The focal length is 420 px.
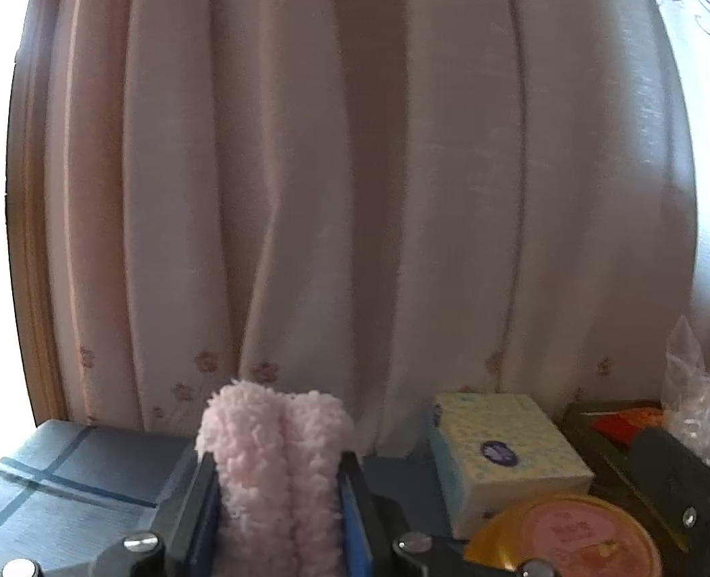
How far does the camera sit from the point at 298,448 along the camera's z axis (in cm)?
10.5

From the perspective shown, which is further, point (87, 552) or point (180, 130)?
point (180, 130)

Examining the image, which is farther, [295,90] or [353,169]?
[353,169]

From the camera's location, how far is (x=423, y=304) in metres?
0.306

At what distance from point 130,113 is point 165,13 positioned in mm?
83

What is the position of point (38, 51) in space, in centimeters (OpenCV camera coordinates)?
(-30.9, -27.7, 29.1)

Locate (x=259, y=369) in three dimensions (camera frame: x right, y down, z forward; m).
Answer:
(-0.069, 0.059, 0.292)

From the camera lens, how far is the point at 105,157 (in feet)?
0.812

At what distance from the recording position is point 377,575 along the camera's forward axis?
0.217 feet

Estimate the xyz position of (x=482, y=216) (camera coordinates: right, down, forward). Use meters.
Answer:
(0.095, -0.055, 0.295)

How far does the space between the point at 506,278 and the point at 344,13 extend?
0.230 m

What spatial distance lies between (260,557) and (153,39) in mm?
309

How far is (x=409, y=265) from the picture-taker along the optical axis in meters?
0.297

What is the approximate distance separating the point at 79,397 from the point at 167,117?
0.962 feet

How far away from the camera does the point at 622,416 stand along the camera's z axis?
257 millimetres

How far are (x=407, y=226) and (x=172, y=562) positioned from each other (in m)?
0.260

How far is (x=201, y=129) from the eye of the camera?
0.268 meters

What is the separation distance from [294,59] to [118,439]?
32.5 centimetres

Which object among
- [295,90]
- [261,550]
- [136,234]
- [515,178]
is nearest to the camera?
[261,550]

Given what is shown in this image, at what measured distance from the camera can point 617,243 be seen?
0.296m

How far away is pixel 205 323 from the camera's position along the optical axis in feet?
0.973

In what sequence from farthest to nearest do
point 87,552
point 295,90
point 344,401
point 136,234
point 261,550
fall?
point 344,401
point 136,234
point 295,90
point 87,552
point 261,550
